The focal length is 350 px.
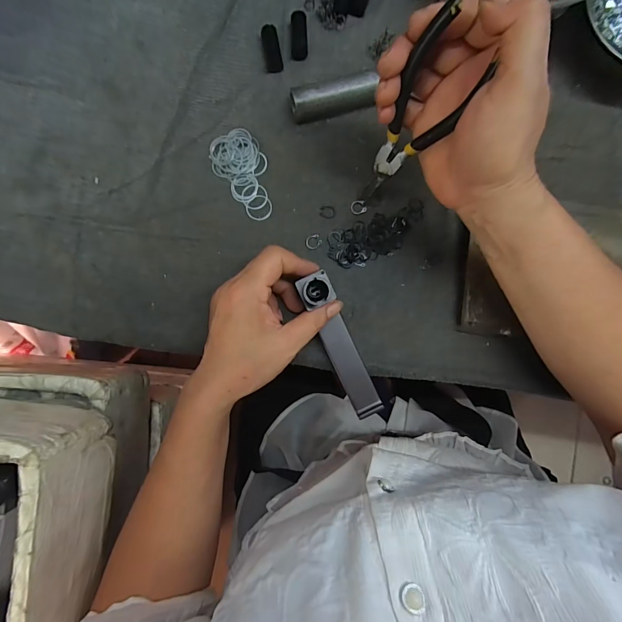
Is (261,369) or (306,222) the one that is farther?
(306,222)

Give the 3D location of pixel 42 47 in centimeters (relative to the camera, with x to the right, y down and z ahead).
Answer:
(-23.8, -23.3, 30.7)

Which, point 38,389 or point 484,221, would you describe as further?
point 38,389

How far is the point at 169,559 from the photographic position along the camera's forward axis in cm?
25.5

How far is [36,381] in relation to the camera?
30.9 cm

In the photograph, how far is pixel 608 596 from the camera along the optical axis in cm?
15.6

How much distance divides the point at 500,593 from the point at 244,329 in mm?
202

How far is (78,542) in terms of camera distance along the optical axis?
0.252 metres

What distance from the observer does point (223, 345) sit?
244 millimetres

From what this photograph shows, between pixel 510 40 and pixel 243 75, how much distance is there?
233mm

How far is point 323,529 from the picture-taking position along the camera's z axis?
0.216 metres

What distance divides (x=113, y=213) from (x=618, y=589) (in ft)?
1.341

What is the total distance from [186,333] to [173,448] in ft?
0.310

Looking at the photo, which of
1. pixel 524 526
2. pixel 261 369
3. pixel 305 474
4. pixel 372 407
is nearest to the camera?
pixel 524 526

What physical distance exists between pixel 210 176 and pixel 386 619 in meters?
0.331

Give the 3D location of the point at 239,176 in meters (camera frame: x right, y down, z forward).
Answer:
(-0.064, -0.119, 0.307)

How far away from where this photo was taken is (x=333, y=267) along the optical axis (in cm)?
30.6

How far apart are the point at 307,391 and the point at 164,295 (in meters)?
0.235

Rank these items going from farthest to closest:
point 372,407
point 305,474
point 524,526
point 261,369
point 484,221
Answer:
point 305,474
point 372,407
point 261,369
point 484,221
point 524,526

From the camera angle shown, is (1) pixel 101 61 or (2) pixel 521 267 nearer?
(2) pixel 521 267

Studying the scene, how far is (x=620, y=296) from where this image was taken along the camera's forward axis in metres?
0.212

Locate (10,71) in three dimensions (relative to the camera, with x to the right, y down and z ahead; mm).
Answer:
(-262, -209, 303)

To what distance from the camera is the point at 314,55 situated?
32.1 centimetres
